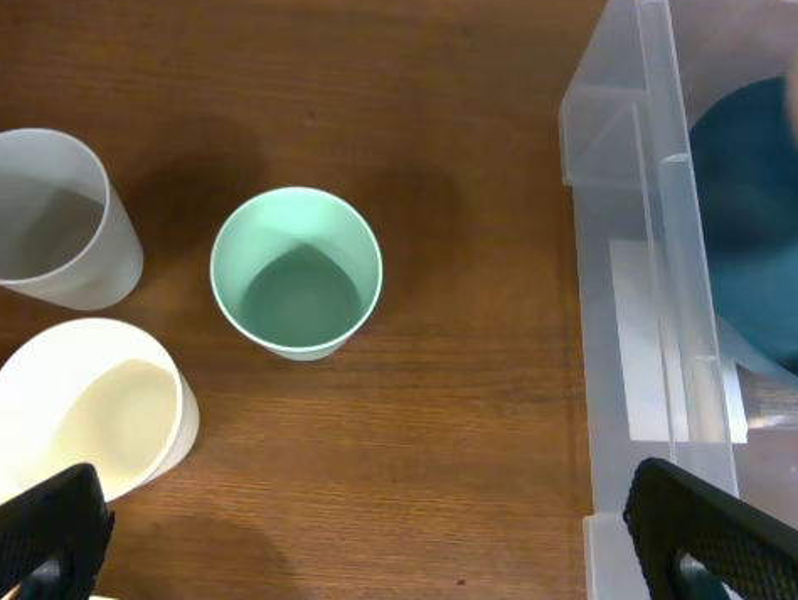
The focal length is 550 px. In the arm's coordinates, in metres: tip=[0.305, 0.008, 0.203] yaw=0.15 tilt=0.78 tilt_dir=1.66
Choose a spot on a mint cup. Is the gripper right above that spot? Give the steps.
Mint cup: at (297, 272)
Where the gripper would land: (346, 484)
Gap right in the picture ≈ -0.033 m
Gap up in the picture ≈ 0.119 m
Picture right, in the arm's axes = (cos(yaw), sin(yaw)) = (cos(0.15), sin(0.15)) = (0.989, 0.149)
Picture up, in the arm's axes = (-sin(yaw), cos(yaw)) = (-0.149, 0.989)
Move = gap right × picture right + gap up × picture up = -0.033 × (0.989, 0.149) + 0.119 × (-0.149, 0.989) = (-0.050, 0.113) m
New position = tip + move = (0.305, 0.008) + (-0.050, 0.113) = (0.255, 0.121) m
Length of the move = √((-0.050)² + 0.113²) = 0.124 m
Lined up (within 0.02 m)? 0.124 ≥ 0.02, so no
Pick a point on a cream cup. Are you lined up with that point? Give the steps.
Cream cup: at (105, 407)
Where the gripper would land: (346, 484)
Gap right in the picture ≈ -0.134 m
Gap up in the picture ≈ 0.038 m
Picture right, in the arm's axes = (cos(yaw), sin(yaw)) = (cos(0.15), sin(0.15)) = (0.989, 0.149)
Picture up, in the arm's axes = (-sin(yaw), cos(yaw)) = (-0.149, 0.989)
Move = gap right × picture right + gap up × picture up = -0.134 × (0.989, 0.149) + 0.038 × (-0.149, 0.989) = (-0.138, 0.018) m
New position = tip + move = (0.305, 0.008) + (-0.138, 0.018) = (0.167, 0.026) m
Length of the move = √((-0.138)² + 0.018²) = 0.139 m
Lined up (within 0.02 m)? 0.139 ≥ 0.02, so no
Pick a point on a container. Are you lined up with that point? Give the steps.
Container: at (667, 246)
Where the gripper would land: (346, 484)
Gap right in the picture ≈ 0.125 m
Gap up in the picture ≈ 0.091 m
Picture right, in the arm's axes = (cos(yaw), sin(yaw)) = (cos(0.15), sin(0.15)) = (0.989, 0.149)
Picture up, in the arm's axes = (-sin(yaw), cos(yaw)) = (-0.149, 0.989)
Move = gap right × picture right + gap up × picture up = 0.125 × (0.989, 0.149) + 0.091 × (-0.149, 0.989) = (0.110, 0.109) m
New position = tip + move = (0.305, 0.008) + (0.110, 0.109) = (0.415, 0.117) m
Length of the move = √(0.110² + 0.109²) = 0.155 m
Lined up (within 0.02 m)? 0.155 ≥ 0.02, so no
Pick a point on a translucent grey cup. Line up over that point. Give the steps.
Translucent grey cup: at (37, 214)
Where the gripper would land: (346, 484)
Gap right in the picture ≈ -0.177 m
Gap up in the picture ≈ 0.140 m
Picture right, in the arm's axes = (cos(yaw), sin(yaw)) = (cos(0.15), sin(0.15)) = (0.989, 0.149)
Picture up, in the arm's axes = (-sin(yaw), cos(yaw)) = (-0.149, 0.989)
Move = gap right × picture right + gap up × picture up = -0.177 × (0.989, 0.149) + 0.140 × (-0.149, 0.989) = (-0.196, 0.112) m
New position = tip + move = (0.305, 0.008) + (-0.196, 0.112) = (0.109, 0.120) m
Length of the move = √((-0.196)² + 0.112²) = 0.226 m
Lined up before moving (within 0.02 m)? 0.226 ≥ 0.02, so no
